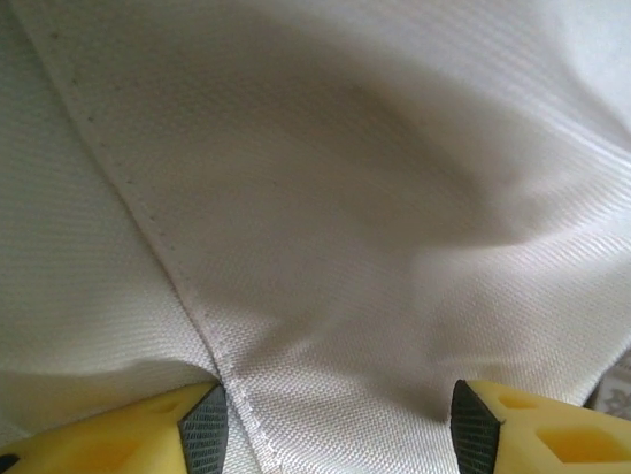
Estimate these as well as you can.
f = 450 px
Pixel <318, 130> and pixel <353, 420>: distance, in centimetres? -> Around 6 centimetres.
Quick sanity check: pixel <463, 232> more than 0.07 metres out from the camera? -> yes
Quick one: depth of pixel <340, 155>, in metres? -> The camera is 0.09 metres from pixel <340, 155>.
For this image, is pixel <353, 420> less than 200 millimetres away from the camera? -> yes
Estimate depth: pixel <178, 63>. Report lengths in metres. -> The depth is 0.08 metres.
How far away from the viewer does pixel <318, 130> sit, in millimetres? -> Depth: 88 millimetres.
